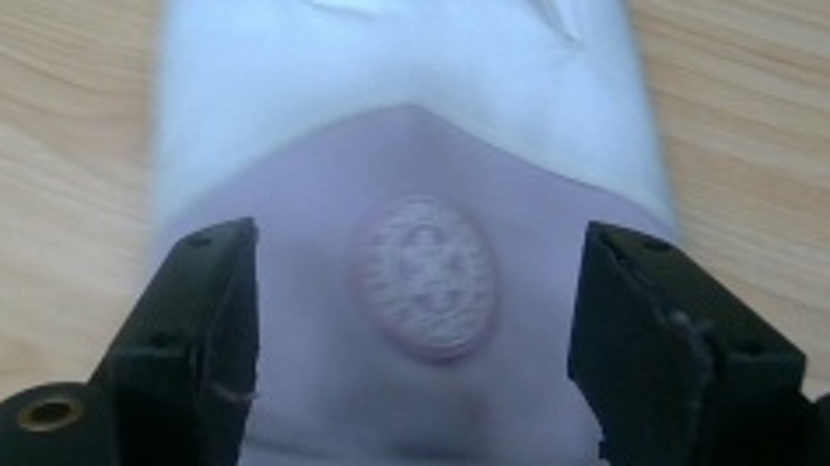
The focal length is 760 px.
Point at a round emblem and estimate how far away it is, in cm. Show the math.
Position in the image: (425, 278)
Edge pixels: (375, 223), (482, 329)
Apparent span = sqrt((482 - 375)^2 + (329 - 223)^2) = 151 px
Actual span: about 2.2 cm
Depth = focal length * actual span / apparent span = 760 * 2.2 / 151 = 11.1 cm
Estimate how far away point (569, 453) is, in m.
0.10
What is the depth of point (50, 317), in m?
0.17
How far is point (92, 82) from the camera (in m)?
0.20
